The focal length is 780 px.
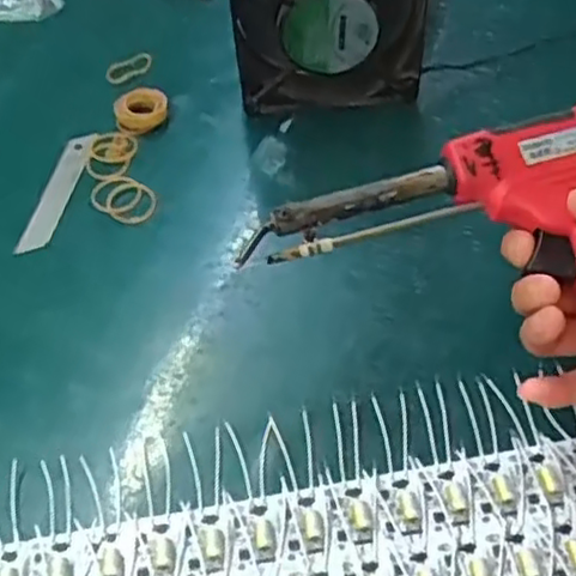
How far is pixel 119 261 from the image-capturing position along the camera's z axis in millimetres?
469

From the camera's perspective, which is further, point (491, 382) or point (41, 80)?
point (41, 80)

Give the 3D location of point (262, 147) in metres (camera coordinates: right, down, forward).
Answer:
(-0.017, -0.098, 0.549)

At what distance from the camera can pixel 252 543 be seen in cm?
35.9

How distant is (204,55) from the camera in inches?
22.51

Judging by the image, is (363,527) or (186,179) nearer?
(363,527)

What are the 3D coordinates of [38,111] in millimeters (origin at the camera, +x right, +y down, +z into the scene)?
(-166, -118, 531)

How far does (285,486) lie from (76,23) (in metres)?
0.39

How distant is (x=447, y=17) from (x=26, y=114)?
12.16 inches

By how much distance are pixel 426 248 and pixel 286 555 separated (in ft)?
0.63

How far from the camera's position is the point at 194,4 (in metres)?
0.60

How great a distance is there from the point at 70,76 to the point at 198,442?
29.6 cm

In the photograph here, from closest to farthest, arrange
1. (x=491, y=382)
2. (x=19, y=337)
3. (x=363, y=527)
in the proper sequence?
(x=363, y=527), (x=491, y=382), (x=19, y=337)

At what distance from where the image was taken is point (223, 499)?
0.37 meters

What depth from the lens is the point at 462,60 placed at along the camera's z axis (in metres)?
0.54

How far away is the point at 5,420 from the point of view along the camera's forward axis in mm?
408

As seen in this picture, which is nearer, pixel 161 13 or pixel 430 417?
pixel 430 417

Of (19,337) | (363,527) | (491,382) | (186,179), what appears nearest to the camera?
(363,527)

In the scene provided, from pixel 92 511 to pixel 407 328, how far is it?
184 millimetres

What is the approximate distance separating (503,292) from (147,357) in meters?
0.20

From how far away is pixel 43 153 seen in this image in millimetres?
517

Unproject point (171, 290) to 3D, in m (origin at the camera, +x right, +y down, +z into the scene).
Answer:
(-0.066, 0.001, 0.455)

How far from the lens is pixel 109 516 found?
0.37 metres
